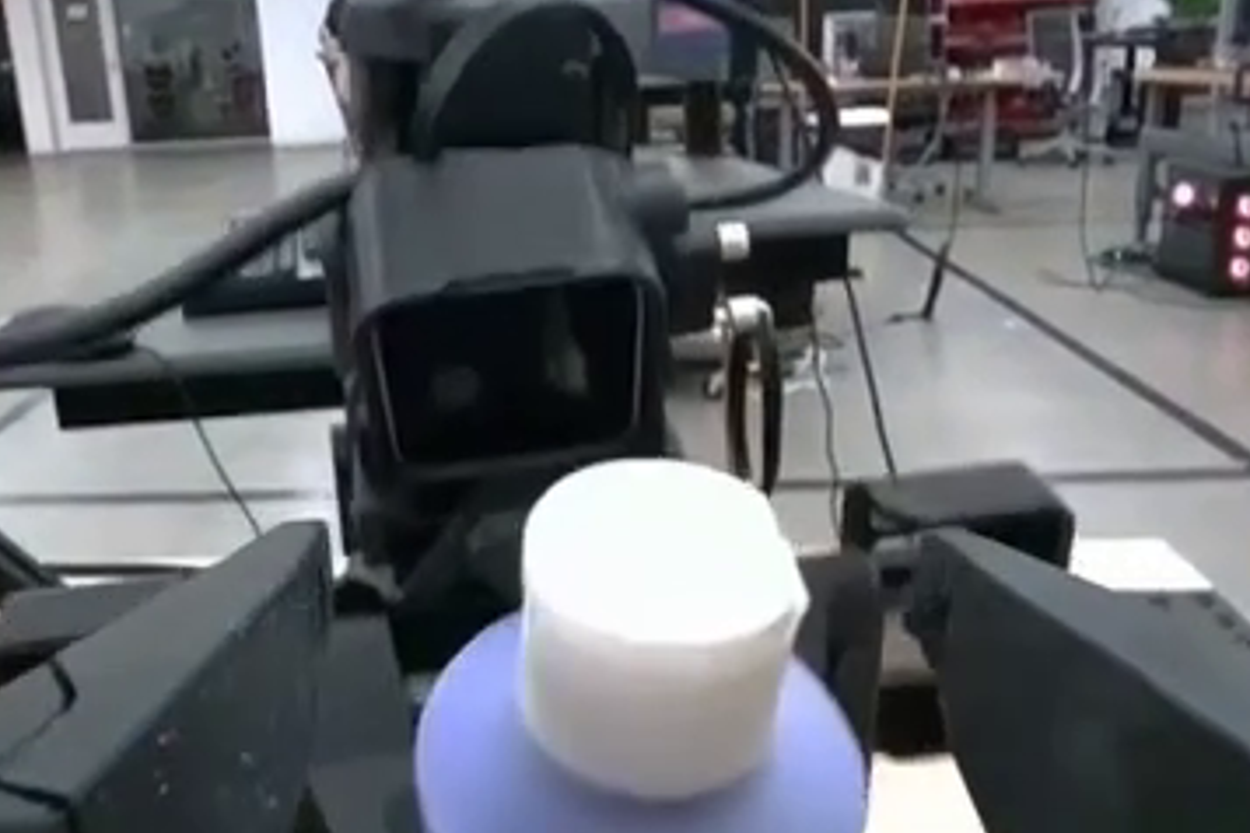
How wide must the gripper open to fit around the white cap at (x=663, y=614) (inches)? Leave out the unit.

1.0

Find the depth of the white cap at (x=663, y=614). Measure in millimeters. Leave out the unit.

102

